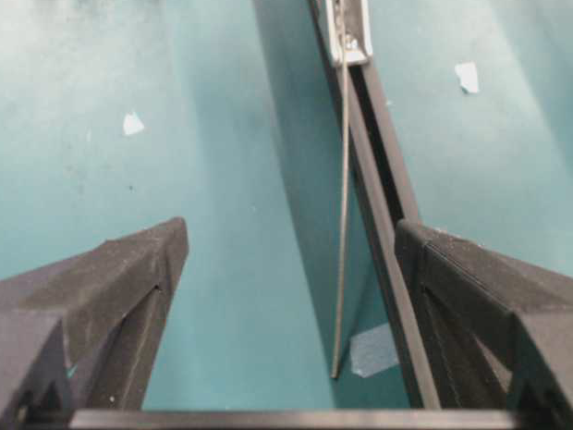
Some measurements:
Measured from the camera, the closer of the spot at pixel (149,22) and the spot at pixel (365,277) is the spot at pixel (365,277).
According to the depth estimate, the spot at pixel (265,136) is 29.9 centimetres from the camera.
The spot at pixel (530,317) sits 9.2 centimetres from the camera.
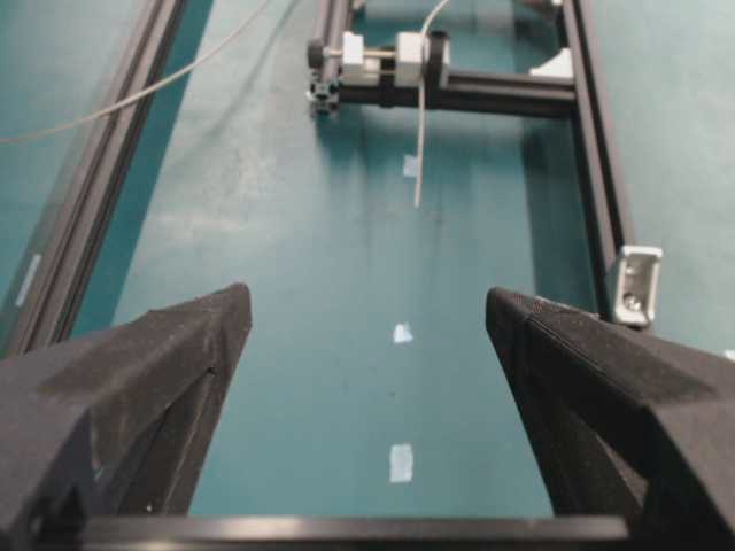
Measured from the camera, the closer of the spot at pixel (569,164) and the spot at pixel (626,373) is the spot at pixel (626,373).
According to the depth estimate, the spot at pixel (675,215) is 44.6 centimetres from the camera.
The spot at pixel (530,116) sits 47.2 centimetres from the camera.
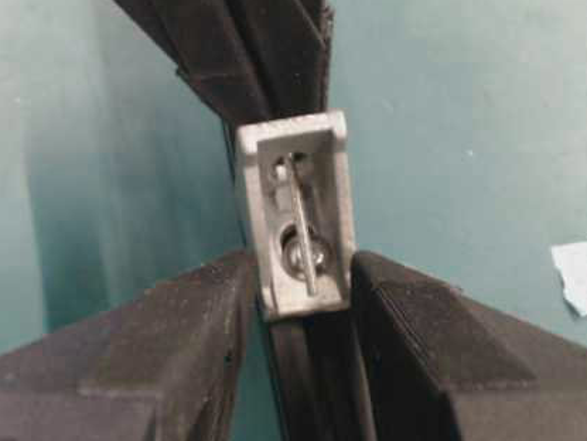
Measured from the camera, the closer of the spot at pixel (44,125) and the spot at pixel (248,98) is the spot at pixel (248,98).
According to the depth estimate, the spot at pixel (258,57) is 15.9 centimetres from the camera.
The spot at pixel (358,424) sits 16.5 centimetres from the camera.
